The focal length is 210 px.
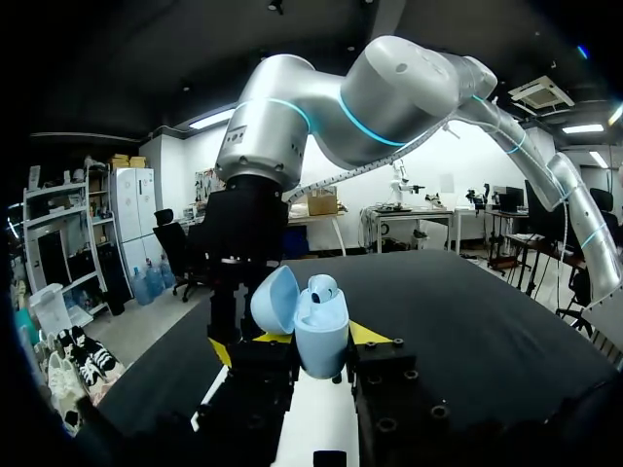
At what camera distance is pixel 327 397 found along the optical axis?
162mm

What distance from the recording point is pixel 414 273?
1.522ft

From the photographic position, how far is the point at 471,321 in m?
0.247

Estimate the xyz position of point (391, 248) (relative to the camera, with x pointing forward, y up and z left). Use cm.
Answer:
(275.8, -4.9, -91.6)

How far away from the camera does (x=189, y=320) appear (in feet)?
1.027

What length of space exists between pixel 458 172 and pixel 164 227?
412.8 centimetres

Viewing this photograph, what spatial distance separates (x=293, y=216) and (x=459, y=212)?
7.331 feet

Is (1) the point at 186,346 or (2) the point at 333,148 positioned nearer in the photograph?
(2) the point at 333,148

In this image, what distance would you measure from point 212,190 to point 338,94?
3.593 metres

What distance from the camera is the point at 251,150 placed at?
0.160 metres

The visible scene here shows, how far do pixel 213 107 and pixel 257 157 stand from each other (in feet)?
11.666

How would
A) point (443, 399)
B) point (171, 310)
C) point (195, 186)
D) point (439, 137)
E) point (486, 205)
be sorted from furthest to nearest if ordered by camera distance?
1. point (195, 186)
2. point (439, 137)
3. point (486, 205)
4. point (171, 310)
5. point (443, 399)

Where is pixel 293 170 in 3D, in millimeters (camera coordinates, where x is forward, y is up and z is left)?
(188, 72, 31)

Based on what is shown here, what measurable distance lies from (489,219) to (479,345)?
3838mm

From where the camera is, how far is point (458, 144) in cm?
262.6

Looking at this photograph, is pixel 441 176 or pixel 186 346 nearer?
pixel 186 346

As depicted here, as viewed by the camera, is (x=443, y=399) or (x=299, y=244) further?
(x=299, y=244)

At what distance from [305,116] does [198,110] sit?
3635 mm

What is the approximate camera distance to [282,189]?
0.201 m

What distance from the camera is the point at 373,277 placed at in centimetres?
47.0

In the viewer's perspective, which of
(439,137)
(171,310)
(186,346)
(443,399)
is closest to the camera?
(443,399)

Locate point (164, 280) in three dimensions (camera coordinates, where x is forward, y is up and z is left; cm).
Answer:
(223.9, -50.9, 229.3)

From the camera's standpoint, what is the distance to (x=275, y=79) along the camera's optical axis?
165 millimetres
